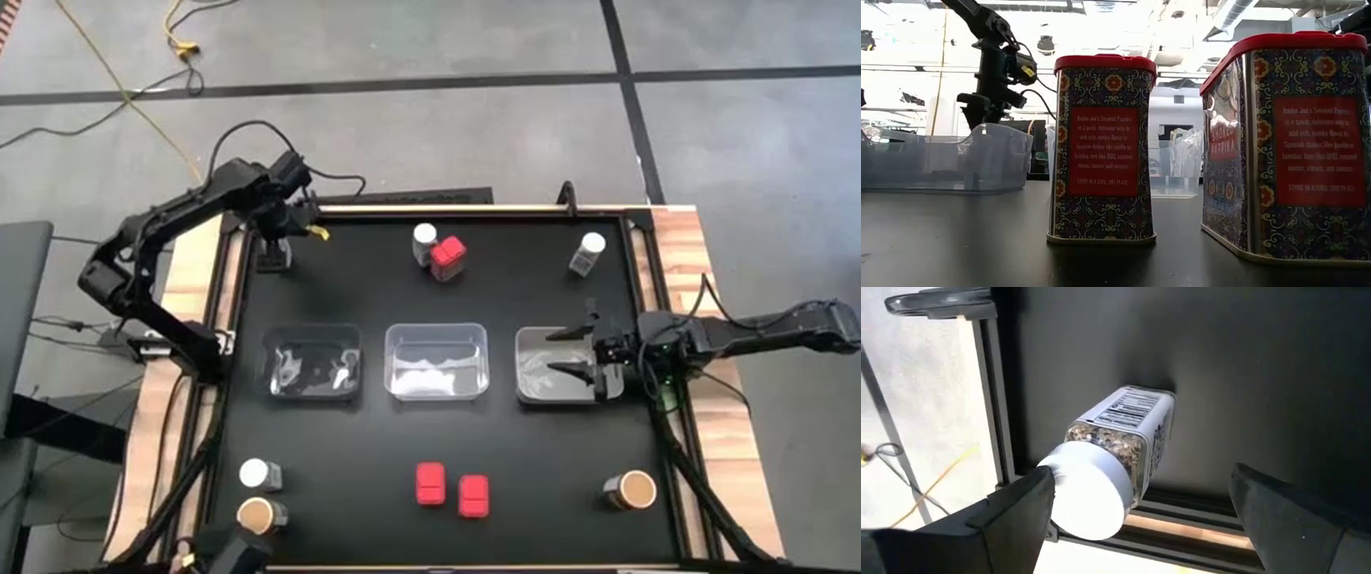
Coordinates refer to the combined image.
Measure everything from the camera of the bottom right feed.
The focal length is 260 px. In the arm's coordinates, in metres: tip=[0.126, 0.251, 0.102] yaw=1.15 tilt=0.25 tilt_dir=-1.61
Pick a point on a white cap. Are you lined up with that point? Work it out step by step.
White cap: pixel (1070, 496)
Spot straight below the gripper: (1148, 453)
Gap right in the picture ~ -0.030 m
Gap up in the picture ~ -0.009 m
Picture right, in the arm's axes = (cos(yaw), sin(yaw)) = (cos(1.15), sin(1.15)) = (0.408, 0.913)
Picture up, in the arm's axes = (-sin(yaw), cos(yaw)) = (-0.913, 0.408)
Move = gap right * picture right + gap up * picture up = -0.030 * (0.408, 0.913) + (-0.009) * (-0.913, 0.408) = (-0.004, -0.031) m
Target = tip + move = (0.126, 0.251) + (-0.004, -0.031) = (0.122, 0.220) m
Length of the move = sqrt((-0.004)**2 + (-0.031)**2) = 0.031 m
Lined up (within 0.02 m)? 0.031 >= 0.02, so no
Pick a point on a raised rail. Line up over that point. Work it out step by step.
Raised rail: pixel (1196, 518)
Spot straight below the gripper: (1148, 453)
Gap right in the picture ~ 0.039 m
Gap up in the picture ~ -0.113 m
Picture right, in the arm's axes = (cos(yaw), sin(yaw)) = (cos(1.15), sin(1.15)) = (0.408, 0.913)
Picture up, in the arm's axes = (-sin(yaw), cos(yaw)) = (-0.913, 0.408)
Move = gap right * picture right + gap up * picture up = 0.039 * (0.408, 0.913) + (-0.113) * (-0.913, 0.408) = (0.119, -0.010) m
Target = tip + move = (0.126, 0.251) + (0.119, -0.010) = (0.245, 0.241) m
Length of the move = sqrt(0.119**2 + (-0.010)**2) = 0.119 m
Lined up before the move (within 0.02 m)? 0.119 >= 0.02, so no
